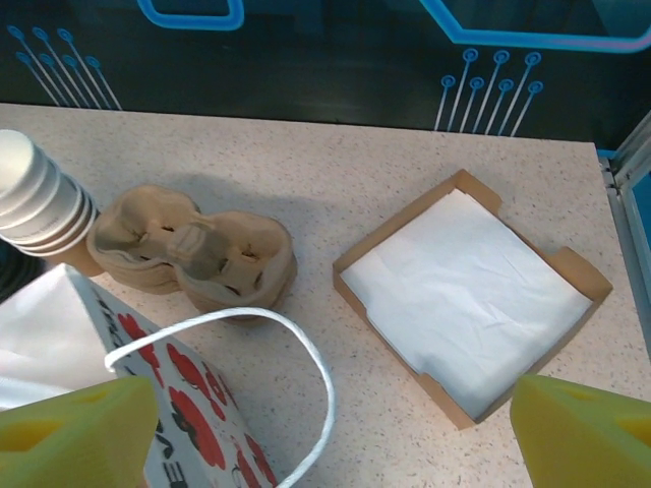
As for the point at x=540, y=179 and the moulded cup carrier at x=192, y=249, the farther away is the point at x=540, y=179.
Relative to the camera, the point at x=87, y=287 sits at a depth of 0.203m.
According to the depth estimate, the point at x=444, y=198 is 0.500m from the camera.
